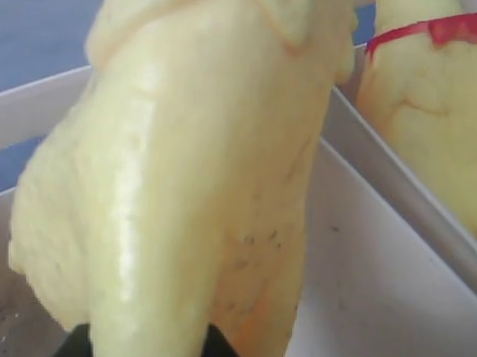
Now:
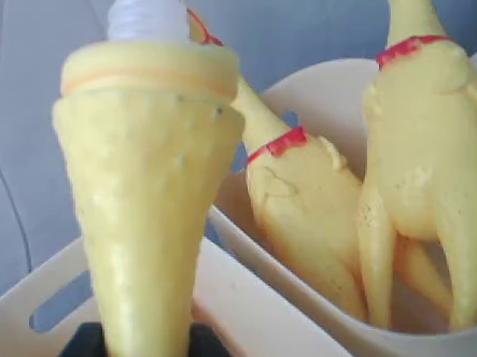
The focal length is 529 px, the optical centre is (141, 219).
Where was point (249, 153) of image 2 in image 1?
[387, 26]
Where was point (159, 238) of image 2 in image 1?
moved
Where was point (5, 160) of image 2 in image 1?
out of view
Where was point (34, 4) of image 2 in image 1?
out of view
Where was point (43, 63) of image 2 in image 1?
out of view
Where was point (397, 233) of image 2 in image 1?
out of view
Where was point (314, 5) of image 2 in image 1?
out of view
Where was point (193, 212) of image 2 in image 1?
moved
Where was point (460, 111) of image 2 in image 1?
out of view
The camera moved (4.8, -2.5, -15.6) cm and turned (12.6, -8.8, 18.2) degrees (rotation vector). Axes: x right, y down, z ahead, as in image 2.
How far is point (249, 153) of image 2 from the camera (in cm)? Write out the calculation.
Same point in image 1: (387, 26)
Lens distortion: small
Corrected for the turn = (387, 26) rotated by (-12.6, 8.8, -18.2) degrees = (413, 60)
Parallax in x = 413 − 249 = 164 px
Pixels from centre = 413 − 141 = 272 px
Depth = (focal length × move right − pixels from centre × move ahead) / parallax = (529 × 4.8 − 272 × (-15.6)) / 164 = (2539.2 − (-4243.2)) / 164 = 6782.4 / 164 = 41.4 cm
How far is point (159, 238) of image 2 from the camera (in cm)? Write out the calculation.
Same point in image 1: it moved, so can't triangulate
Depth by eye ≈ 9.9 cm
